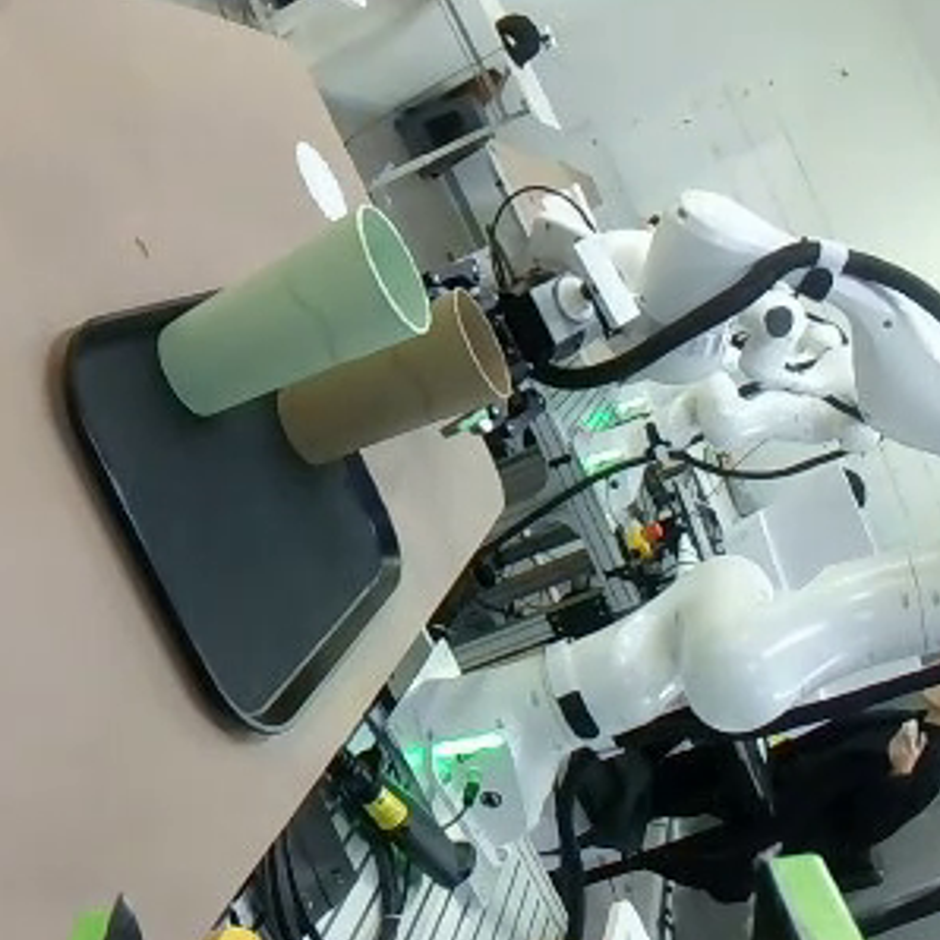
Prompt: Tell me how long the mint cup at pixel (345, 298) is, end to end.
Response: It comes to about 170mm.

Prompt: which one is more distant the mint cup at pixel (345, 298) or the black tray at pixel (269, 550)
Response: The black tray is the more distant one.

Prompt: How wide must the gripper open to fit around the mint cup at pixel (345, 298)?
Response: It's about 70mm across.

